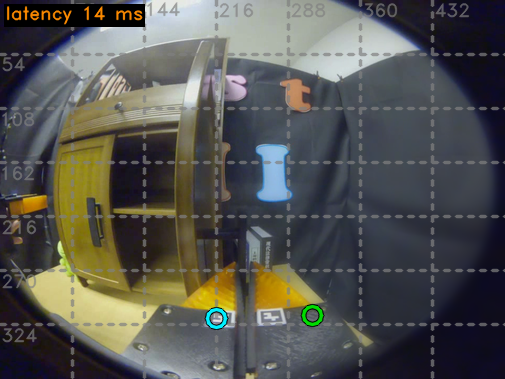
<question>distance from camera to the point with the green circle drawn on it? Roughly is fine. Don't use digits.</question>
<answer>Five centimetres.</answer>
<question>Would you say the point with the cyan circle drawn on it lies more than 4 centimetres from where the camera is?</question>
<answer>Yes.</answer>
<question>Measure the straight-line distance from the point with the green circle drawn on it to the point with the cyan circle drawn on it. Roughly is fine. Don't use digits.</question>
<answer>Four centimetres.</answer>
